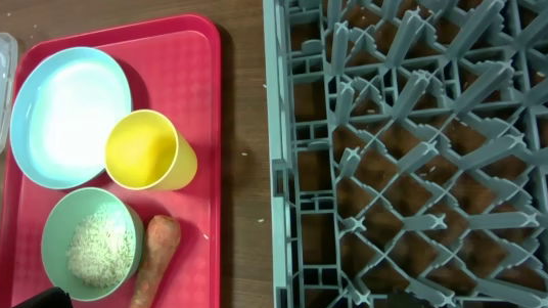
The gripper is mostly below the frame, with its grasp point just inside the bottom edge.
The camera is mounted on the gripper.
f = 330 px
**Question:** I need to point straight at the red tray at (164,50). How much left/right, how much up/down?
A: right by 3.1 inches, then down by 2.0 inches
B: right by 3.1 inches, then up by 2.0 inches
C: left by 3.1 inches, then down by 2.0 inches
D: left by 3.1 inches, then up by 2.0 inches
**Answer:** D

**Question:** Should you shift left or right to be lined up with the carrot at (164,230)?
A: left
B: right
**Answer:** A

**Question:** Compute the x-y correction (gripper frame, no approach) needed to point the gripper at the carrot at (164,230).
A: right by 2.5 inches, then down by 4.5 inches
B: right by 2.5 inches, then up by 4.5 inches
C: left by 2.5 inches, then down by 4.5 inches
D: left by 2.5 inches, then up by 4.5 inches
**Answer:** C

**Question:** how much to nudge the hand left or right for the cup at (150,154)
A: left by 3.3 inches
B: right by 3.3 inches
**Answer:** A

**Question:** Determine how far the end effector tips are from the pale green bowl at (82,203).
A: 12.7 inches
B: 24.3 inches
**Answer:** A

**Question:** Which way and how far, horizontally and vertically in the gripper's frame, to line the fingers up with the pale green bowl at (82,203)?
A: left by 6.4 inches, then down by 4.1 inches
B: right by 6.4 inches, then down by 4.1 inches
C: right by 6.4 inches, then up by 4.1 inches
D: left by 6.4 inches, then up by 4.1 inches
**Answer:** A

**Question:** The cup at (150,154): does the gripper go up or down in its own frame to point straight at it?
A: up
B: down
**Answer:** B

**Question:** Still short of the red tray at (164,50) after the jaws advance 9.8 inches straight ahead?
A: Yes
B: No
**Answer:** A

